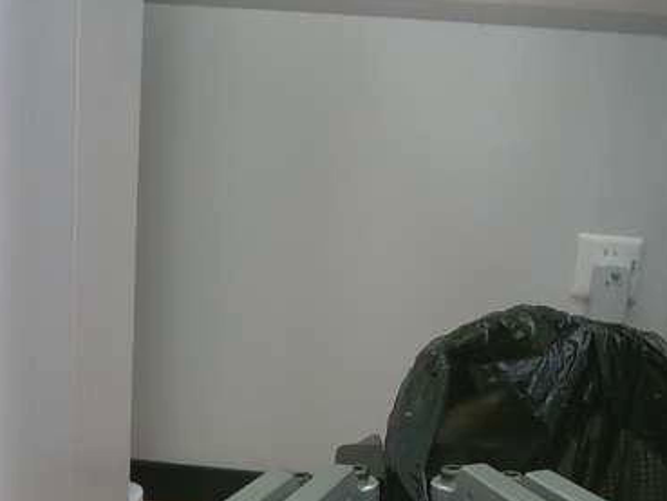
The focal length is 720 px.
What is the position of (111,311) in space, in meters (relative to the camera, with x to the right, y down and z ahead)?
(-0.216, 0.061, 0.701)

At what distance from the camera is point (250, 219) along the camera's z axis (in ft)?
3.160

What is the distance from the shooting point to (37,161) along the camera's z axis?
53.6 centimetres

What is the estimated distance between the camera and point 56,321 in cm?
58.5

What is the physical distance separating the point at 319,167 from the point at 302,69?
0.413 ft

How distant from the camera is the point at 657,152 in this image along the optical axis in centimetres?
90.6

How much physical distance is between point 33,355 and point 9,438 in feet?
0.208

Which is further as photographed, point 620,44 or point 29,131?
point 620,44

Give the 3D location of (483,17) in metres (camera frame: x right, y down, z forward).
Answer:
(0.190, -0.293, 0.909)

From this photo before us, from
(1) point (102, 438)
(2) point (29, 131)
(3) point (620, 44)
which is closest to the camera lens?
(2) point (29, 131)

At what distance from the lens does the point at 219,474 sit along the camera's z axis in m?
0.997

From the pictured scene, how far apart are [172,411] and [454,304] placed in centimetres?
42.2

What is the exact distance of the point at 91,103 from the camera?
24.53 inches

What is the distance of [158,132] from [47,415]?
1.578 ft

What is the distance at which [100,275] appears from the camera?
2.196 feet

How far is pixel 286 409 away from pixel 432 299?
255 millimetres

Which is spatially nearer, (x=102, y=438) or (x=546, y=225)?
(x=102, y=438)

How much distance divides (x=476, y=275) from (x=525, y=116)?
8.44 inches

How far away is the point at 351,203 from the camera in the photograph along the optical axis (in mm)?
948

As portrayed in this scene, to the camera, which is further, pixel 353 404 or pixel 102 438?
pixel 353 404

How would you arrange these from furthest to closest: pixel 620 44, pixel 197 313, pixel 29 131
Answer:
pixel 197 313 > pixel 620 44 > pixel 29 131

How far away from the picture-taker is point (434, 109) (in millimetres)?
926

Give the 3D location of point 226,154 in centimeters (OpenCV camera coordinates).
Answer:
(-14.0, -12.5, 95.7)
